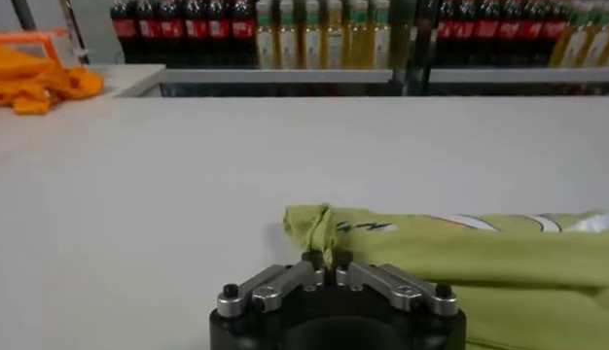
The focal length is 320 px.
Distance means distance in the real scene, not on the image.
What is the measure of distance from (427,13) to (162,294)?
3.067ft

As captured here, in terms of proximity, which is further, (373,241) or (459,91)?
(459,91)

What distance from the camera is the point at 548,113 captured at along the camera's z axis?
500 millimetres

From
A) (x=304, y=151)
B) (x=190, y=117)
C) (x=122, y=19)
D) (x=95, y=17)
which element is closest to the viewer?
(x=304, y=151)

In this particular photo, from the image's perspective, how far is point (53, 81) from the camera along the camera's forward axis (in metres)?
0.55

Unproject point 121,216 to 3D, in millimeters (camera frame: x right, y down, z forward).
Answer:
(-161, 36, 281)

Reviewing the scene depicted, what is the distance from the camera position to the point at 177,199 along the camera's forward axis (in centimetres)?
30.3

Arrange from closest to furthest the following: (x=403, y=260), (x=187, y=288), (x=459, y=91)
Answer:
(x=187, y=288), (x=403, y=260), (x=459, y=91)

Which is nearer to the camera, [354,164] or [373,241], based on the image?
[373,241]

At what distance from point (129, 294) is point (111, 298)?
1.1 cm

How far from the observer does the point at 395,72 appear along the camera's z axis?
3.302 feet

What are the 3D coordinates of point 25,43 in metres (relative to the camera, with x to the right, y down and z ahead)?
(-0.522, -0.247, 0.603)

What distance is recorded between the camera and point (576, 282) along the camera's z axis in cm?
21.1

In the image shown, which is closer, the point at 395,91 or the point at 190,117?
the point at 190,117

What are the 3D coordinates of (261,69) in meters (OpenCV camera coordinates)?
(-0.136, -0.331, 1.013)

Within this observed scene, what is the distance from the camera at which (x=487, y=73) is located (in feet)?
3.35

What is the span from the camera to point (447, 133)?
43.1cm

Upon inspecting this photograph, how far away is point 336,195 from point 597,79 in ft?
4.07

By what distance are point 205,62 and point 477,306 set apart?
1.01 m

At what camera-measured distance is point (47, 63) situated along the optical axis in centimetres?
55.8

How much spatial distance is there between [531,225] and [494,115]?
298 mm

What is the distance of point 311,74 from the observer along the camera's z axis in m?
1.01

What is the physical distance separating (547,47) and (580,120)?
2.429 ft
